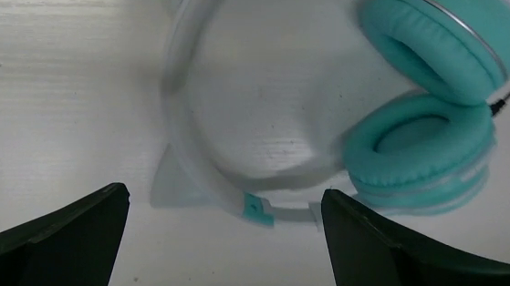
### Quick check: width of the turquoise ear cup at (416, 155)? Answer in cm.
I'd say 8.1 cm.

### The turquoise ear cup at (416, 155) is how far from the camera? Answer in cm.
Around 19.5 cm.

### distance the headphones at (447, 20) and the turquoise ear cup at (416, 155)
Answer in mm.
Estimated: 70 mm.

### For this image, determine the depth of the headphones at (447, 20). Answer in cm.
16.5 cm, roughly.

